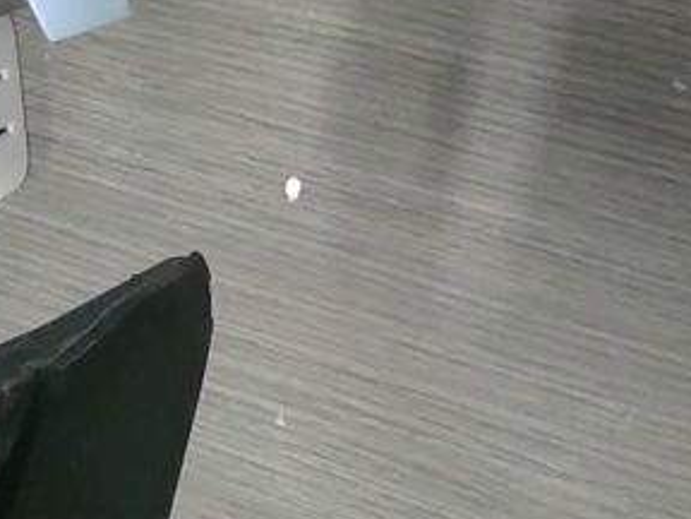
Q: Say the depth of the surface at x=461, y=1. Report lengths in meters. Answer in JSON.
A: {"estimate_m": 0.161}
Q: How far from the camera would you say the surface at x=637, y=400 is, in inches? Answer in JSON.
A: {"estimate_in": 7.3}
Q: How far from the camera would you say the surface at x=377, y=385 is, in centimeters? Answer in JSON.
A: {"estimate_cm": 21.3}
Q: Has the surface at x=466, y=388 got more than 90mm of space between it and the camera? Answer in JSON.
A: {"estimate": true}
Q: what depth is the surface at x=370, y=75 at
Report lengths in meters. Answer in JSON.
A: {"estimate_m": 0.177}
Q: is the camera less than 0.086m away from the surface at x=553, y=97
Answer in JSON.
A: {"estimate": false}
